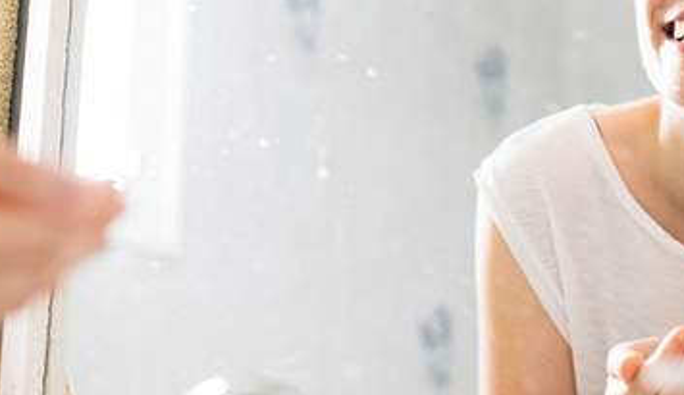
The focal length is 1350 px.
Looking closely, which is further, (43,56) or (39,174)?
(43,56)

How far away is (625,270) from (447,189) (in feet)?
0.49

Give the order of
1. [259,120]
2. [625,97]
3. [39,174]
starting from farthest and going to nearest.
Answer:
[259,120] > [625,97] > [39,174]

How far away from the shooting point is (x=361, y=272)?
920mm

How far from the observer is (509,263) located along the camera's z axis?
841 mm

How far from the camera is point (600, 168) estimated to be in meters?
0.82

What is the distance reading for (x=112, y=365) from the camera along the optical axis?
1021 millimetres

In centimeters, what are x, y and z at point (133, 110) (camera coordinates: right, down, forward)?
(-16, -7, 107)

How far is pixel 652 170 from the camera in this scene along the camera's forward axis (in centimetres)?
80

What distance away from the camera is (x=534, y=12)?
0.89 meters

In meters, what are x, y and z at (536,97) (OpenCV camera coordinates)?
(0.13, -0.06, 0.87)

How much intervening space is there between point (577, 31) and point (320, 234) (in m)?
0.23

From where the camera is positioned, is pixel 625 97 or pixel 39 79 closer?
pixel 625 97

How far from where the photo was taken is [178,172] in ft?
3.37

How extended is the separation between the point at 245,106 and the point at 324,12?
3.7 inches

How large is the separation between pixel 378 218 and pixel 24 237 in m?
0.57

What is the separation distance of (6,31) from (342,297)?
16.1 inches

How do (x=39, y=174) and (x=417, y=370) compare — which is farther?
(x=417, y=370)

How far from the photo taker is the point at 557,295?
81 cm

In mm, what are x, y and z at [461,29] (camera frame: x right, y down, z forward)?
(84, -117, 936)

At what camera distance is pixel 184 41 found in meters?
1.06

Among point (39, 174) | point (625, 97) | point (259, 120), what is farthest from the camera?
point (259, 120)

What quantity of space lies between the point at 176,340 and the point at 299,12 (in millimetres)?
261
